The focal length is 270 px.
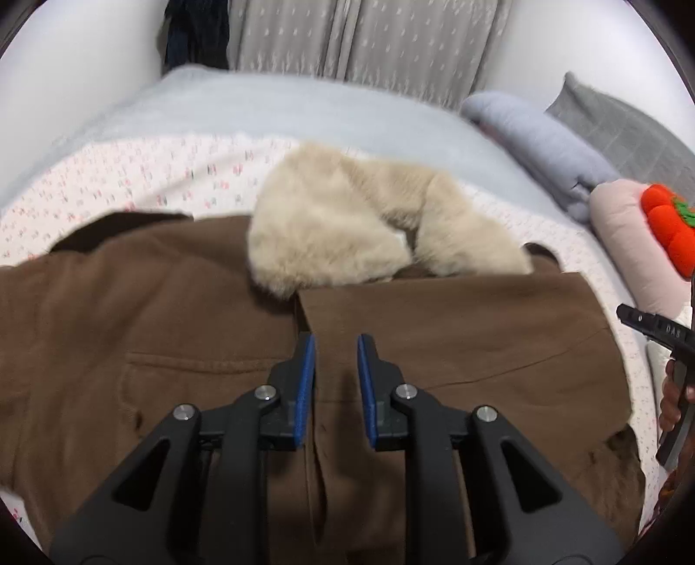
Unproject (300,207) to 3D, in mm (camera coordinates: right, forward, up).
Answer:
(-26, 186, 49)

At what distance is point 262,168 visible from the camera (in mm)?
303

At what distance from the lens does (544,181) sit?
23.99 inches

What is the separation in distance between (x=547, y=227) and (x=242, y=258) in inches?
21.92

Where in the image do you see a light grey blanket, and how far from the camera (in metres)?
(303, 108), 0.552 metres

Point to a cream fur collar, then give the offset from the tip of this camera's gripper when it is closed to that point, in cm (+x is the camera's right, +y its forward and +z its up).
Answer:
(329, 221), offset (-0.4, 5.2, 7.2)

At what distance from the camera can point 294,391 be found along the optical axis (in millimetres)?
81

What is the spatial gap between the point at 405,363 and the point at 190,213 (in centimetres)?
22.8

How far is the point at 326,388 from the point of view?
0.12 m

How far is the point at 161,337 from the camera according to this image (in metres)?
0.13

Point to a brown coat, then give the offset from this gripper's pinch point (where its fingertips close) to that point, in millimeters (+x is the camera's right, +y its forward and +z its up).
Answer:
(130,330), offset (-128, -3, 1)

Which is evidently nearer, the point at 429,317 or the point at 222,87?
the point at 429,317

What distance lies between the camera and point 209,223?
18.5cm

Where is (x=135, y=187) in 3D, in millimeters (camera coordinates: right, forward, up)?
(-245, 245, 108)

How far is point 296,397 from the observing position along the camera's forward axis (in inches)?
3.11

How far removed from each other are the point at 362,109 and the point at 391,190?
532 mm

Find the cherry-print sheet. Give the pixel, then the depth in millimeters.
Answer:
(130, 178), 257 millimeters

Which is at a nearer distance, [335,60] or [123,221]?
[123,221]

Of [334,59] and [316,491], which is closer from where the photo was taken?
[316,491]

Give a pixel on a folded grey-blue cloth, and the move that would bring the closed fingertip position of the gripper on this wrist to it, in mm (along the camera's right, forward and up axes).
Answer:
(542,144), offset (658, 449, 454)

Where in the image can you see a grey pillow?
(629, 130)

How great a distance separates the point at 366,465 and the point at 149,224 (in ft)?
0.72

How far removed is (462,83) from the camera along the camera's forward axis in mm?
1654
